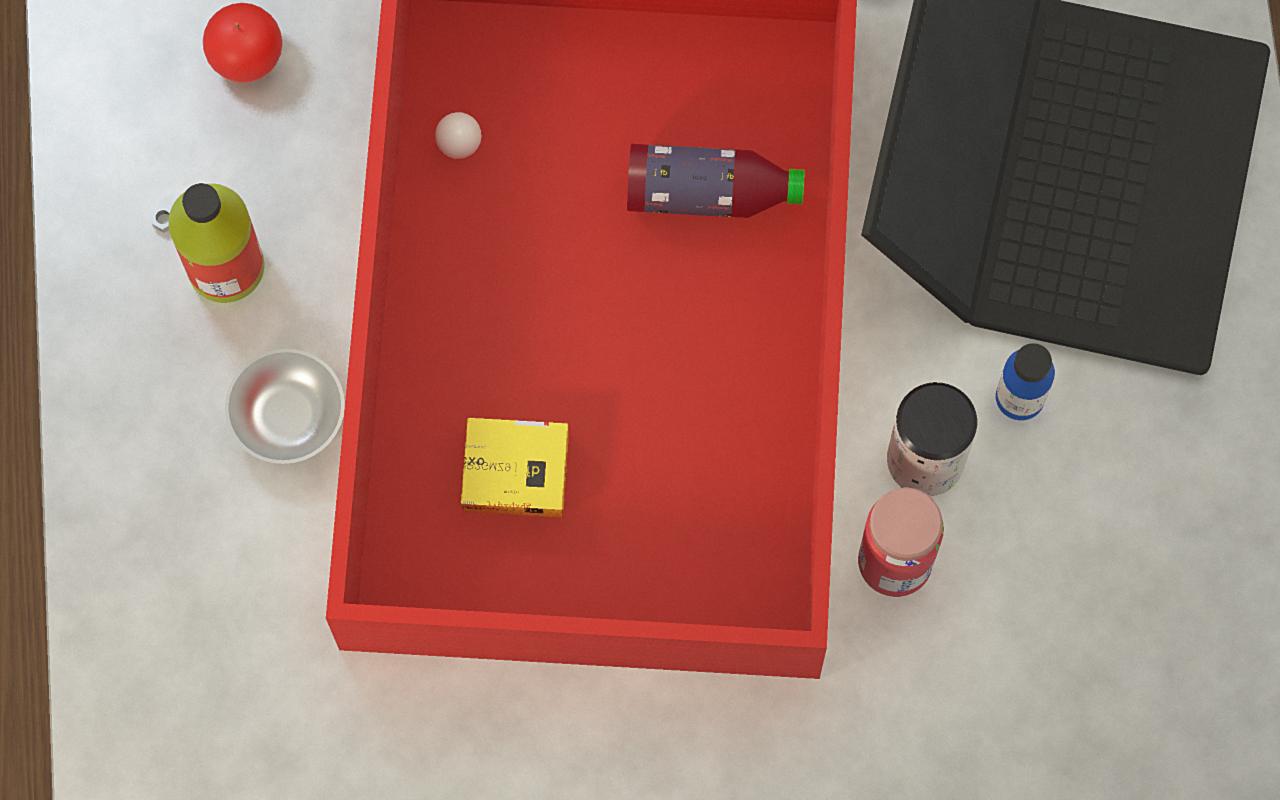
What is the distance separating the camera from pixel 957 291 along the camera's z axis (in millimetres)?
2813

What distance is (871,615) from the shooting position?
2777 mm

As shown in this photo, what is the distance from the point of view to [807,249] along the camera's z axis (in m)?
2.866

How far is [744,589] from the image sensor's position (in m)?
2.781

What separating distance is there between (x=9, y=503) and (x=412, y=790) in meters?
1.111

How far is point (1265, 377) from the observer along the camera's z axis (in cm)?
283.4

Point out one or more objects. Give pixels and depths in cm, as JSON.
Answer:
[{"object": "bottle", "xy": [1025, 382], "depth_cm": 274.3}, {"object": "bowl", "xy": [284, 406], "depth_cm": 282.7}]

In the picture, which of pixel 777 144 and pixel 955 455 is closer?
pixel 955 455

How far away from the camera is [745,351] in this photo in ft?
9.317

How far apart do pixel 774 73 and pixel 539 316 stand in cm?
30.2

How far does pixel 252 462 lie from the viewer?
281.7cm

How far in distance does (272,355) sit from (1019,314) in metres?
0.636

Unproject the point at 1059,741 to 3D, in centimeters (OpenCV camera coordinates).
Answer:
(34.6, 28.2, 274.6)

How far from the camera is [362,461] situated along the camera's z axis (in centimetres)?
274.4

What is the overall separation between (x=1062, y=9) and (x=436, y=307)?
60.8 cm

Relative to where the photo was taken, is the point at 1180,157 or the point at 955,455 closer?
the point at 955,455

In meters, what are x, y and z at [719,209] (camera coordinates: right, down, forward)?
(0.068, -0.162, 2.836)
